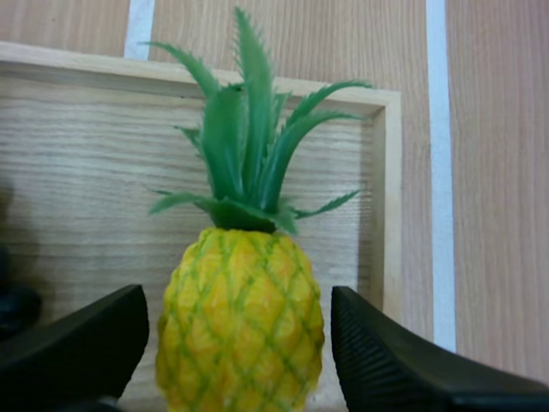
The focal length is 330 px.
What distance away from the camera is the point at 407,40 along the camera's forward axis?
0.617 feet

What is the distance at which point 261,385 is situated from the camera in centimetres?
9.4

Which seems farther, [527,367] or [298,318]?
[527,367]

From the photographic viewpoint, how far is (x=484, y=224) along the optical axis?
179mm

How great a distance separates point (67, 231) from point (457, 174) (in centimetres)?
19.7

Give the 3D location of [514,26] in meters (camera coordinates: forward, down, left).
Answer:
(0.197, -0.110, -0.142)

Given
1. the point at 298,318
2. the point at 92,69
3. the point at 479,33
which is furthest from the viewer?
the point at 479,33

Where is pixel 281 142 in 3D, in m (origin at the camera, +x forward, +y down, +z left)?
(0.110, -0.022, -0.002)

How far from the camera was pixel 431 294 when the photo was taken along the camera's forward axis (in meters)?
0.171

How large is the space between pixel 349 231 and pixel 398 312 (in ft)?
0.138

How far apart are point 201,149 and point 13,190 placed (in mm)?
101

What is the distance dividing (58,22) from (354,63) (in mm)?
155

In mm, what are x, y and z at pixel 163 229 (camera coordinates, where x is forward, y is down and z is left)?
(152, 9, 52)

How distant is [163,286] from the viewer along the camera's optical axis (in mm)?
148

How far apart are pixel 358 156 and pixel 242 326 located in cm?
10.6

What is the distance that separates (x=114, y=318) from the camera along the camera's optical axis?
0.095 meters

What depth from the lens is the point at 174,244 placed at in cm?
15.1

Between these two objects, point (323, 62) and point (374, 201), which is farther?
point (323, 62)

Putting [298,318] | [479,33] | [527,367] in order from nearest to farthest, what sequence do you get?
[298,318] < [527,367] < [479,33]

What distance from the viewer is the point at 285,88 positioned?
150 mm

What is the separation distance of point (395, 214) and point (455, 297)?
0.208ft

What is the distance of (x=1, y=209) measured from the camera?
144mm

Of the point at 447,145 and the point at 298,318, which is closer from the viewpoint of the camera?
the point at 298,318
